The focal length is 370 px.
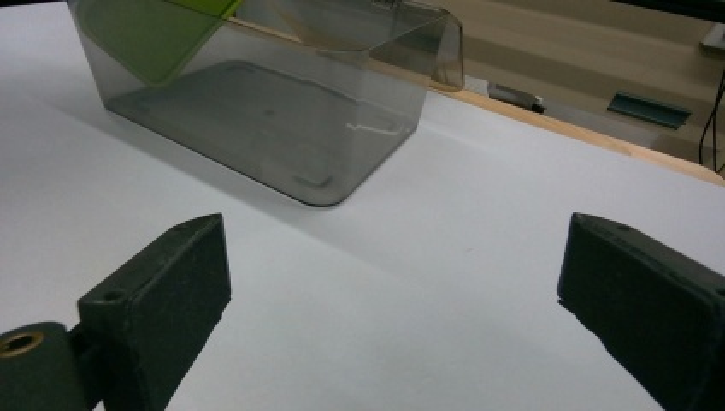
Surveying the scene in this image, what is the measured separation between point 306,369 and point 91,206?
0.518 ft

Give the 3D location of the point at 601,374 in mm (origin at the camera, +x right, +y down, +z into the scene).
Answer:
(111, 79, 171)

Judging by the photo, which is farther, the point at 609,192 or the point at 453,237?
the point at 609,192

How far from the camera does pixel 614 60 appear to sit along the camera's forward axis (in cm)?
114.6

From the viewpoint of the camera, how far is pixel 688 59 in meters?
1.054

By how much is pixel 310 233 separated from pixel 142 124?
0.165m

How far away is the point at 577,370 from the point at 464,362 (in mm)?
54

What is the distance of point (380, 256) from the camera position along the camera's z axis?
21.1cm

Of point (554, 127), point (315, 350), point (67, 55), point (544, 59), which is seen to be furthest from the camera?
point (544, 59)

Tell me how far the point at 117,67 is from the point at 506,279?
289mm

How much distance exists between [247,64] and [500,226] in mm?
184

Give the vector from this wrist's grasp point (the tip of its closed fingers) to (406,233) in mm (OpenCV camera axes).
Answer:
(18, 11, 116)

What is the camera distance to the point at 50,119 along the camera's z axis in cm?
27.3

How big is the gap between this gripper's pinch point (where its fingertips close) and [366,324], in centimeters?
8.1

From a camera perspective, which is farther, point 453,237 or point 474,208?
point 474,208

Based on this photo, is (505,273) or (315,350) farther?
(505,273)

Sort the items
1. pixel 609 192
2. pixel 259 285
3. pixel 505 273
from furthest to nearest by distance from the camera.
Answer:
pixel 609 192 > pixel 505 273 > pixel 259 285

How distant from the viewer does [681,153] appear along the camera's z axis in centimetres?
119.6

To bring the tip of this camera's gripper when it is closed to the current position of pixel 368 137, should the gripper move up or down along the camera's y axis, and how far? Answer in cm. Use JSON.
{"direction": "up", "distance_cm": 4.9}

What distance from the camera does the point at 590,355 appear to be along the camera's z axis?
178 millimetres

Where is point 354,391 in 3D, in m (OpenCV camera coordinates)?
(-0.003, 0.076, 0.151)

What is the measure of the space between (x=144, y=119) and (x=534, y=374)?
0.967 feet

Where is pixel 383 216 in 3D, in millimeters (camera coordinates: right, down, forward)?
(14, 8, 239)

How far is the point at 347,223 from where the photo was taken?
0.229 meters

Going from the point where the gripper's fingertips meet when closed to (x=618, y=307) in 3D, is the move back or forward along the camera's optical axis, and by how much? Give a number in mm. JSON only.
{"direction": "back", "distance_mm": 37}

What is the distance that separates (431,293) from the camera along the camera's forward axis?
19.5 cm

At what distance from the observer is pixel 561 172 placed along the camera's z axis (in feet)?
1.028
